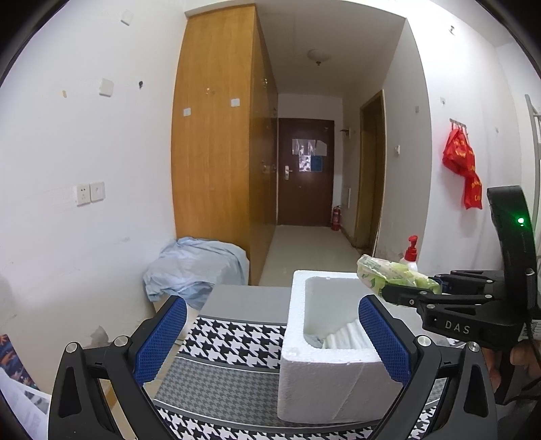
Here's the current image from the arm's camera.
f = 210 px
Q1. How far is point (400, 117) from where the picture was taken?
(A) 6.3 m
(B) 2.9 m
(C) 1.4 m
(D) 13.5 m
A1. C

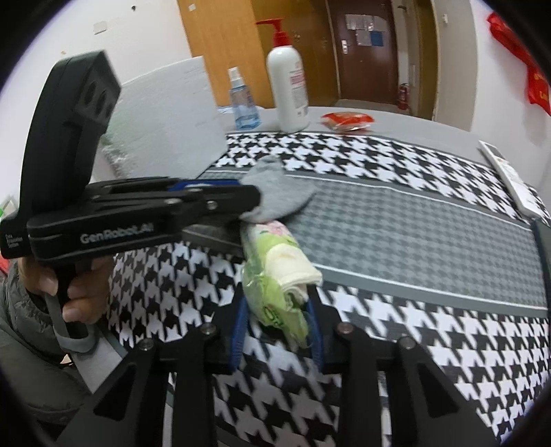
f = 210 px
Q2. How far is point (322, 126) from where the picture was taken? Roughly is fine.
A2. 0.3 m

